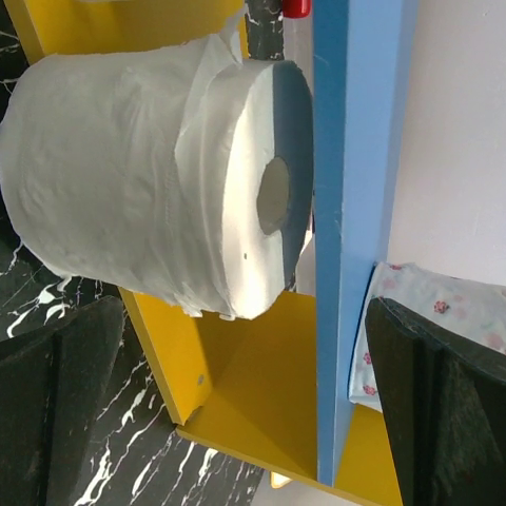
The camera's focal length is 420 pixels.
Query: Where, right or left, would the blue board @ x=363, y=36 be in a left-right mirrored copy of the picture?
Result: left
Query: In a list sorted by decreasing x-coordinate, would an object exactly at the image centre come after or before the paper towel wrapper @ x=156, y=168?
Result: before
